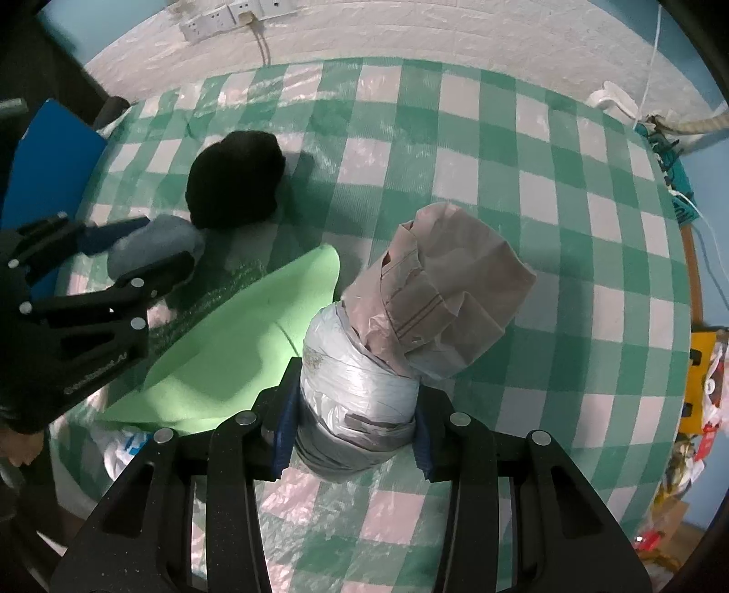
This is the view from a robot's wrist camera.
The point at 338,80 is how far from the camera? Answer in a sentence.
The z-distance from the camera to the point at 338,80 is 16.4 cm.
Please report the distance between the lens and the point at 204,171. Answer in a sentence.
The point at 204,171 appears at a camera distance of 13.0 cm.
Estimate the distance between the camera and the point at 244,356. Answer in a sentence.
The z-distance from the camera to the point at 244,356 is 13.8 cm.
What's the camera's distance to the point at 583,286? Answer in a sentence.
From the viewpoint of this photo, the point at 583,286 is 13.4 cm away.
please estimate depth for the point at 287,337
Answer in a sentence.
In camera coordinates, the point at 287,337 has a depth of 14.2 cm.
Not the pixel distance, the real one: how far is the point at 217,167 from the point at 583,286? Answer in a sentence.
The straight-line distance between the point at 217,167 and the point at 583,286 is 22.9 cm.
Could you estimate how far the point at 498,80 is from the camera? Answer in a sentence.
The point at 498,80 lies at roughly 14.5 cm from the camera.
